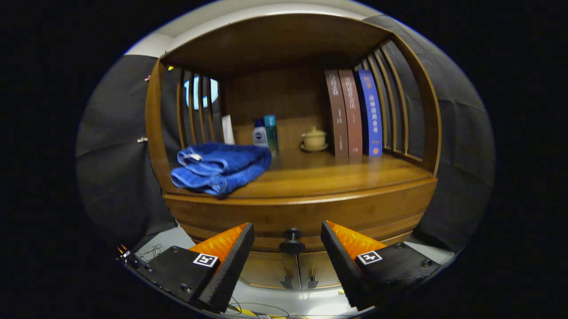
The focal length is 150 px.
In this picture, how far from the camera is the wooden cabinet at pixel [293, 212], in millimeters? Answer: 179
How far away does point [237, 160] sit from the point where this was shot, in millimeters? Answer: 246
How far is the taller teal bottle at pixel [271, 131] from where the picture was taken, in millimeters? Answer: 435
In terms of distance to the camera, which is greater: the folded blue towel at pixel [219, 167] or the saucer at pixel [315, 149]? Answer: saucer
Would point [394, 174] be farther from the viewpoint than point [209, 135]? Answer yes or no. Answer: No
Report the depth difference of point [235, 179] with respect to point [298, 222]. Use millimeters. Answer: 40
How much distance separates the camera from point [197, 191], in millimeters? Answer: 217
